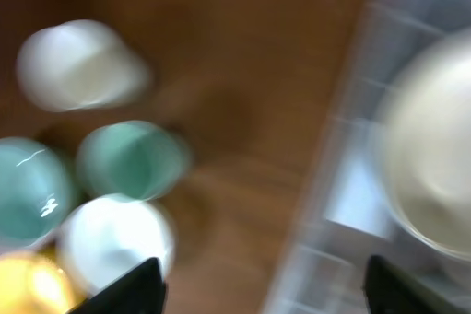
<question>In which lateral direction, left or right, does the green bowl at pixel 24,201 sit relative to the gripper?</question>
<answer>left</answer>
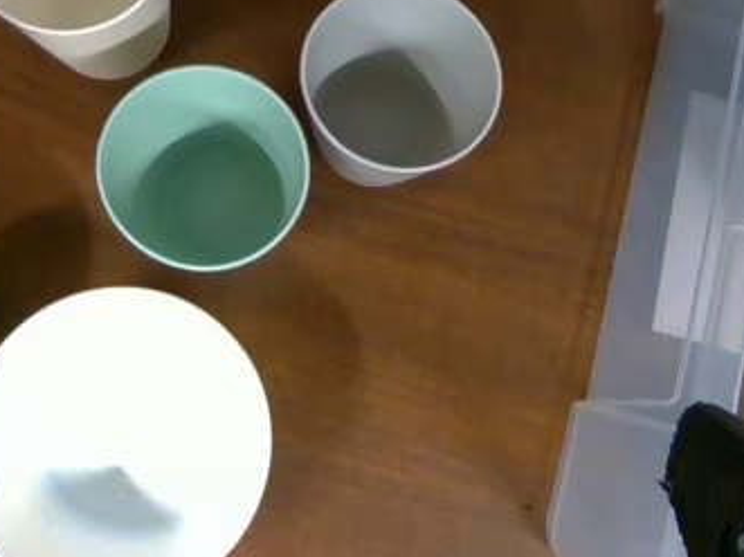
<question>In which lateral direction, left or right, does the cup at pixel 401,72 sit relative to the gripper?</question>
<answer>right</answer>
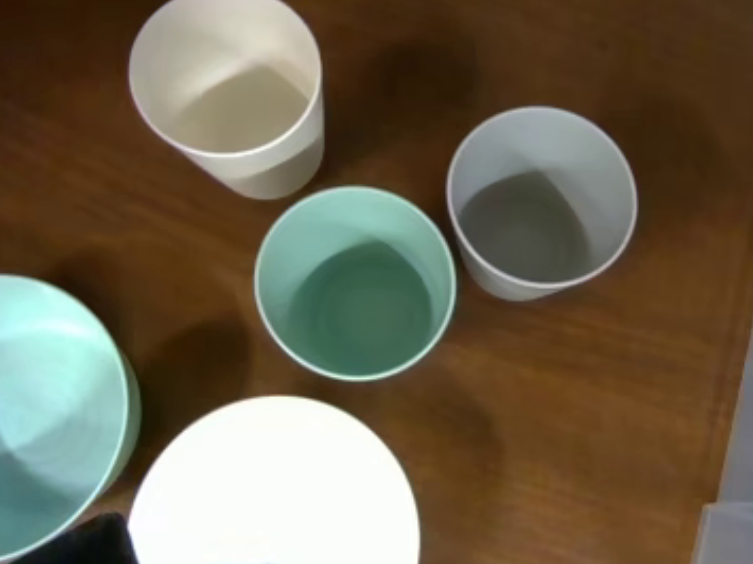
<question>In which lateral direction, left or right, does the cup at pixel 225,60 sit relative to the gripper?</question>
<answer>left</answer>
